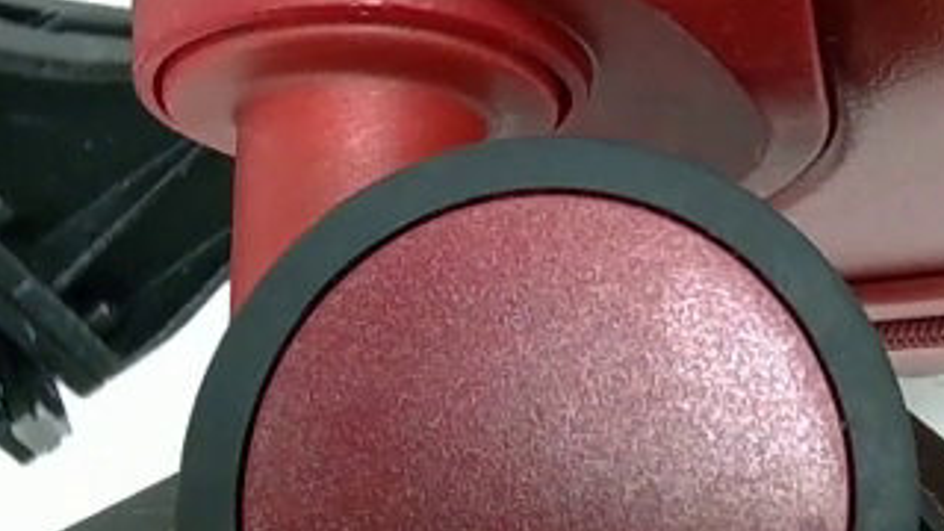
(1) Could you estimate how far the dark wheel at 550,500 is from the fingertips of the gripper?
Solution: about 2.5 in
